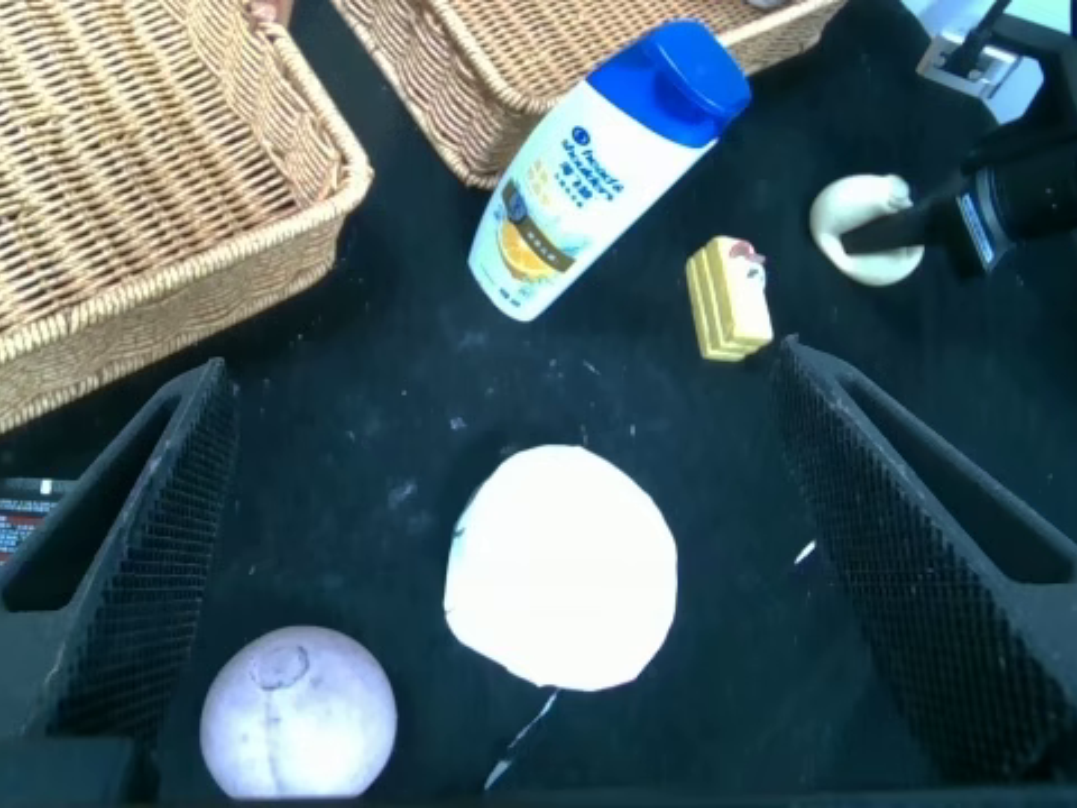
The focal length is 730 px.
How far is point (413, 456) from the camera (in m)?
0.343
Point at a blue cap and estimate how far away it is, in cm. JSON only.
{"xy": [674, 81], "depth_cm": 25.6}
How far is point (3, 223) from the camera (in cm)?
30.7
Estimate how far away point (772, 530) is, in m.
0.400
